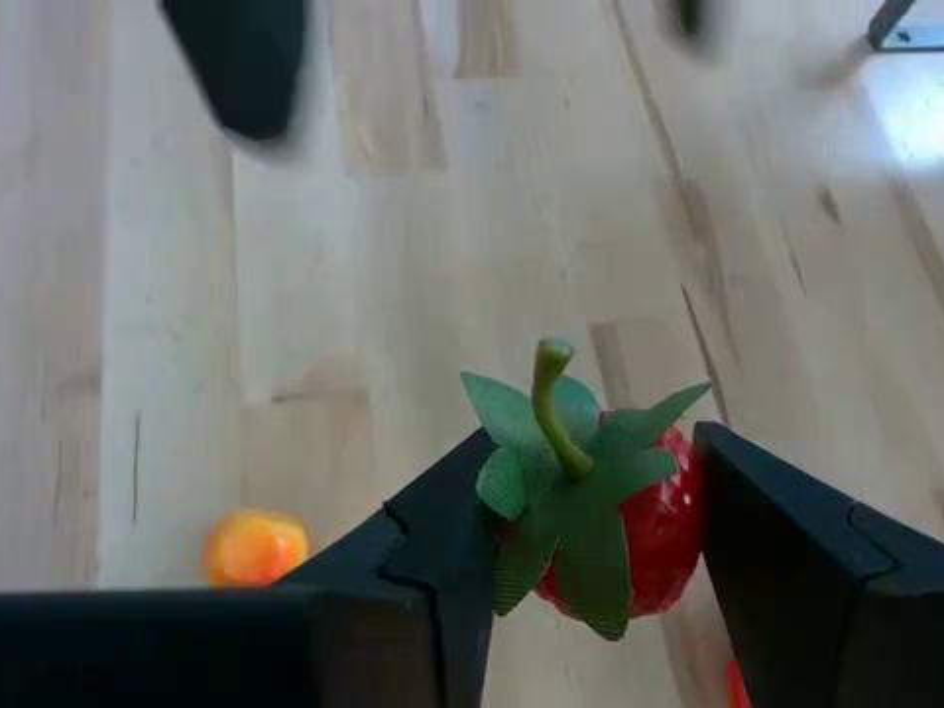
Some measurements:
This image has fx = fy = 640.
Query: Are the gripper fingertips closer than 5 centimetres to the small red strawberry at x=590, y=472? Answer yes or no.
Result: Yes.
